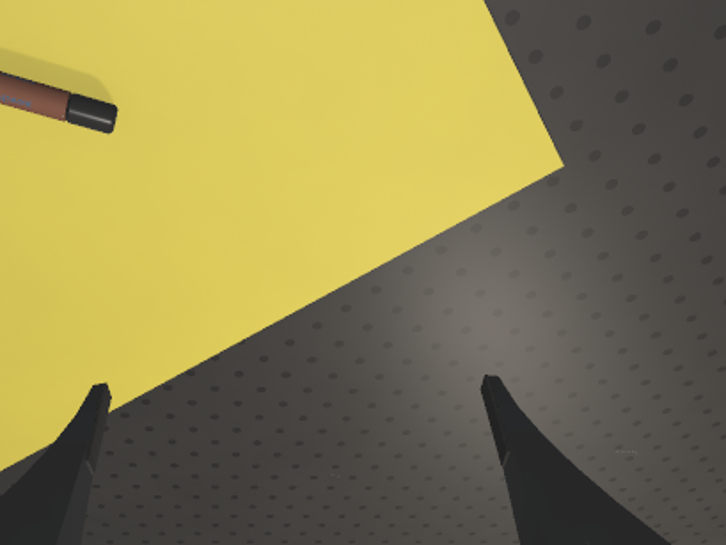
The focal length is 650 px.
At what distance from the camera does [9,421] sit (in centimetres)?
30.7

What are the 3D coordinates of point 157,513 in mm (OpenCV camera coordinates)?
(-128, 149, 383)

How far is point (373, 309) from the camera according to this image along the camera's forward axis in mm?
289

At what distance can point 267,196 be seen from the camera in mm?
241

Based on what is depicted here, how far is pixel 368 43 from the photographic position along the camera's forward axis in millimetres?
209

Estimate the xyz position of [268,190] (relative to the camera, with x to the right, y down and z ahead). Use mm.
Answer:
(-35, -30, 239)

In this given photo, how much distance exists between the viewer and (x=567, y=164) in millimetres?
252

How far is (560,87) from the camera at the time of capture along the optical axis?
0.231m

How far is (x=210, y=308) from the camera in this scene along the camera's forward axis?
0.274 metres

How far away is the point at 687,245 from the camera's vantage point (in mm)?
286

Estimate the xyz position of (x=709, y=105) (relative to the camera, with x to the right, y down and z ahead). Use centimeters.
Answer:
(11.8, -5.7, 24.3)

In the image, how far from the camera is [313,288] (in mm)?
274

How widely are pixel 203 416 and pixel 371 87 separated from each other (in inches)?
7.51
